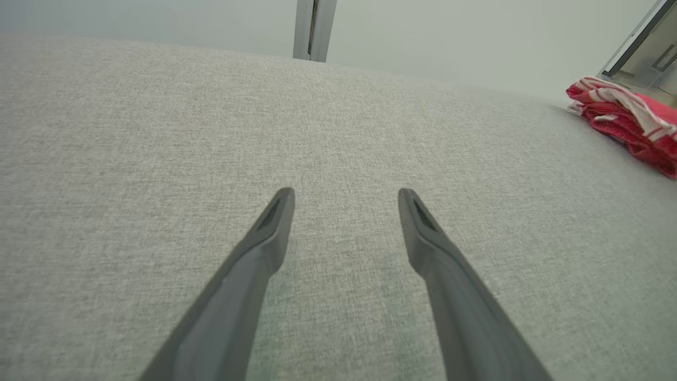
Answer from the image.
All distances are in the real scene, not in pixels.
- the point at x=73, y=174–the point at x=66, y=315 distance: 71mm.
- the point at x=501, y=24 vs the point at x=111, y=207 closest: The point at x=111, y=207.
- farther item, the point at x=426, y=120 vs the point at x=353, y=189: The point at x=426, y=120.
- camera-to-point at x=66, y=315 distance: 85mm.
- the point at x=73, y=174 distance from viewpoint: 121mm.
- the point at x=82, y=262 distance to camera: 97mm.
